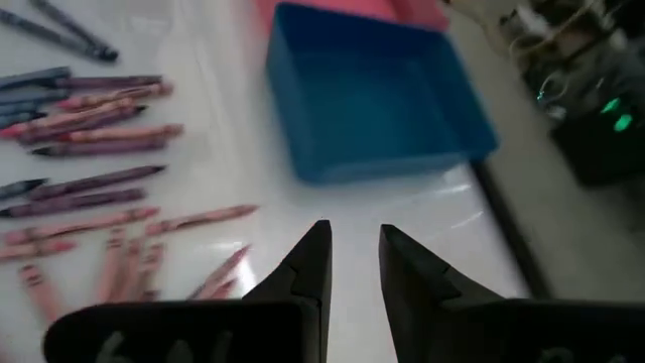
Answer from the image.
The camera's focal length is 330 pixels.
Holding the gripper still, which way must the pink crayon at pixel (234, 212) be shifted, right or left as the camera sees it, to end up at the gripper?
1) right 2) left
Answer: 1) right
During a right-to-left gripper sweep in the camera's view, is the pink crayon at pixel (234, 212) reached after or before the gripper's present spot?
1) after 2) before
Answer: 1) after
